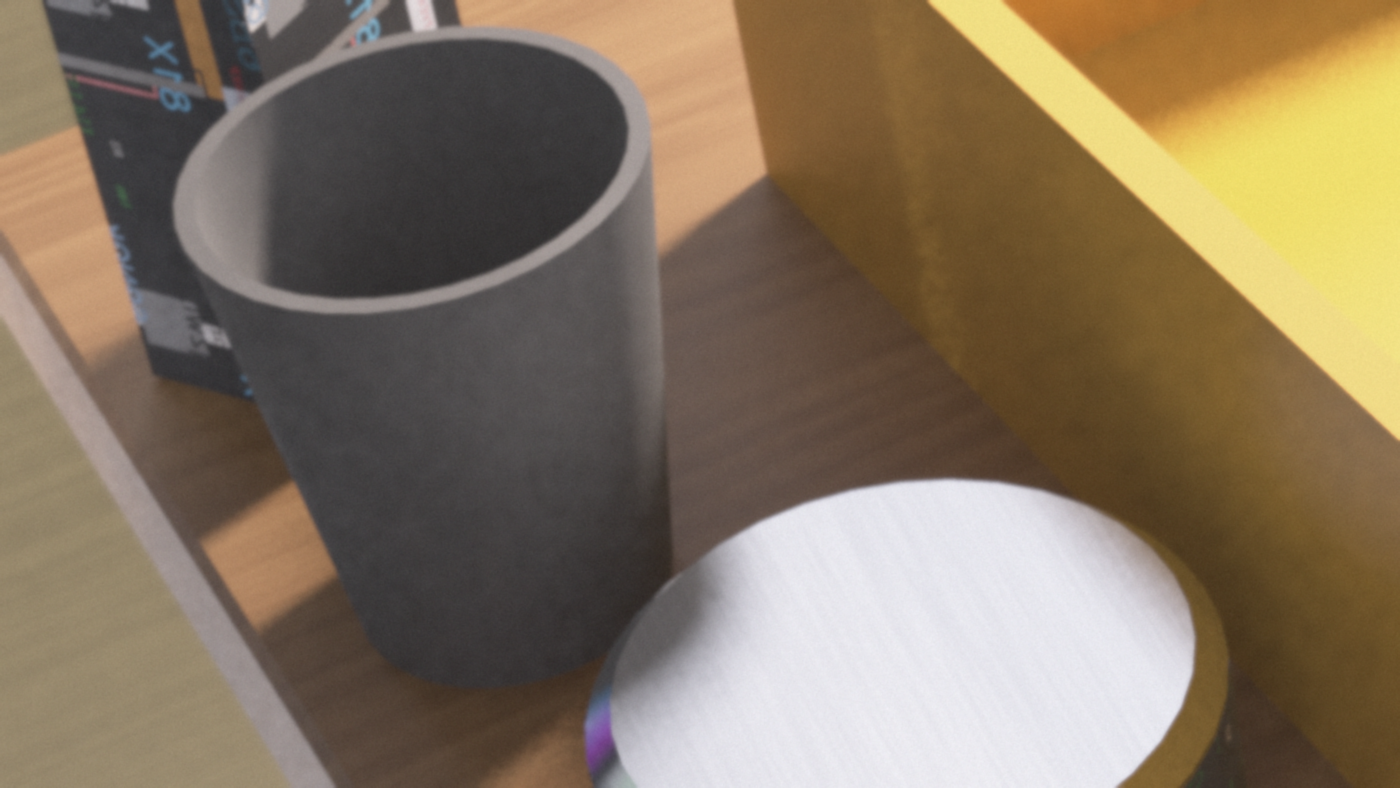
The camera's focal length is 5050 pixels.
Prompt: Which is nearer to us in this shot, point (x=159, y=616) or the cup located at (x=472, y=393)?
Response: the cup located at (x=472, y=393)

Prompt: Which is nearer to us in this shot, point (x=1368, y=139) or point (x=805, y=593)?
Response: point (x=805, y=593)

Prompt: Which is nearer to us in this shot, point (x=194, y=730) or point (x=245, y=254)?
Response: point (x=245, y=254)

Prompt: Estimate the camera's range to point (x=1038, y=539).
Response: about 675 millimeters

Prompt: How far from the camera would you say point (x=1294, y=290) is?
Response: about 642 millimeters

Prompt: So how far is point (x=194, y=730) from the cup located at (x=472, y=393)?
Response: about 590 millimeters

